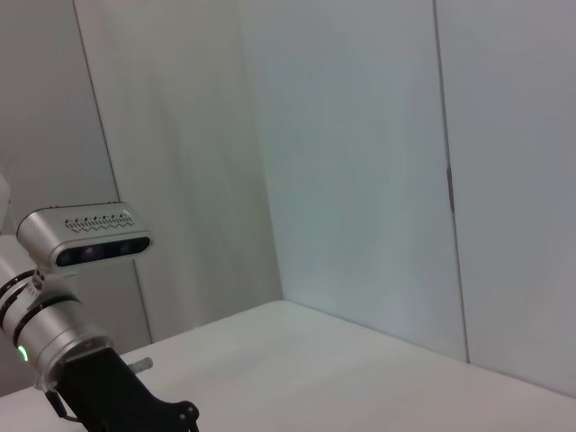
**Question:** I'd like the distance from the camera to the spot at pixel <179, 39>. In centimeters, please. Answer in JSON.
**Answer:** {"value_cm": 139.2}

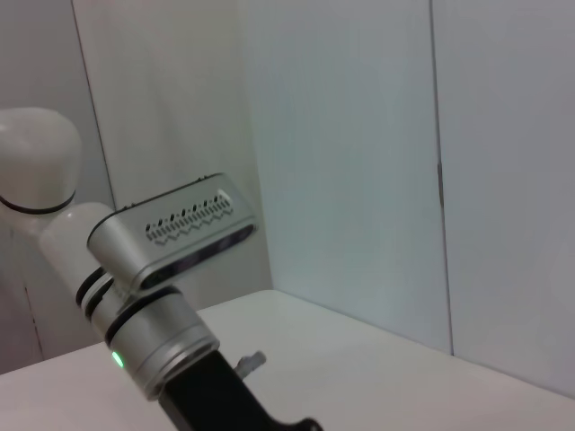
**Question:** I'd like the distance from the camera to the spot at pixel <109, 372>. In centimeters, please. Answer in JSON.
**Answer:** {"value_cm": 69.6}

